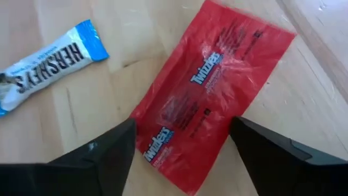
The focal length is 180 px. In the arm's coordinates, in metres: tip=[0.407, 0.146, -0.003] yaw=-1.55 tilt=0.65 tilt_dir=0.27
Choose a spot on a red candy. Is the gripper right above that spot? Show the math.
Red candy: at (208, 93)
Where the gripper would land: (190, 127)
Gap right in the image ~ 0.012 m
Gap up in the image ~ 0.018 m
Image right, in the arm's axes = (cos(yaw), sin(yaw)) = (cos(-1.55), sin(-1.55)) = (0.021, -1.000)
Image up, in the arm's axes = (-sin(yaw), cos(yaw)) = (1.000, 0.021)
Move = gap right * image right + gap up * image up = 0.012 * (0.021, -1.000) + 0.018 * (1.000, 0.021) = (0.018, -0.012) m
Target = tip + move = (0.407, 0.146) + (0.018, -0.012) = (0.425, 0.134) m
Distance to move = sqrt(0.018**2 + (-0.012)**2) = 0.022 m
Lined up (within 0.02 m)? 0.022 >= 0.02, so no
